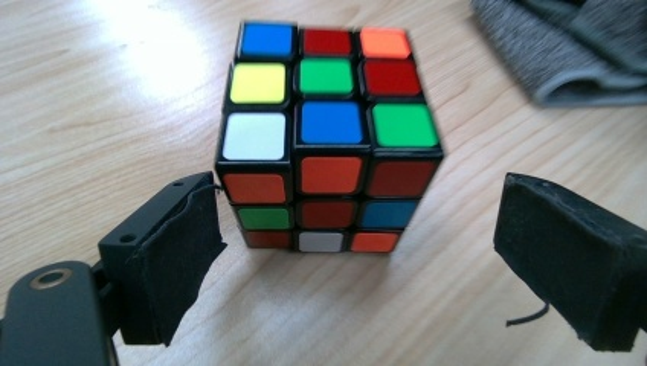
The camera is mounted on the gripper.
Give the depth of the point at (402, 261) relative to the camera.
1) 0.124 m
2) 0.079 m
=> 1)
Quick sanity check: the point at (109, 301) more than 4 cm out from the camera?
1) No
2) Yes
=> 2)
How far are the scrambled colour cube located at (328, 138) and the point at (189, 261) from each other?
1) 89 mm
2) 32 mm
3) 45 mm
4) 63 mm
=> 3)
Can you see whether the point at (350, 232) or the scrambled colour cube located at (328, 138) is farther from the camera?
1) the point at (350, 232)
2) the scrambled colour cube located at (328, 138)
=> 1)
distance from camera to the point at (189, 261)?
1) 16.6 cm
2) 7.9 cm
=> 2)
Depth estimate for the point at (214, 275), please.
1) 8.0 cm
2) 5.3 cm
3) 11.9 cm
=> 3)
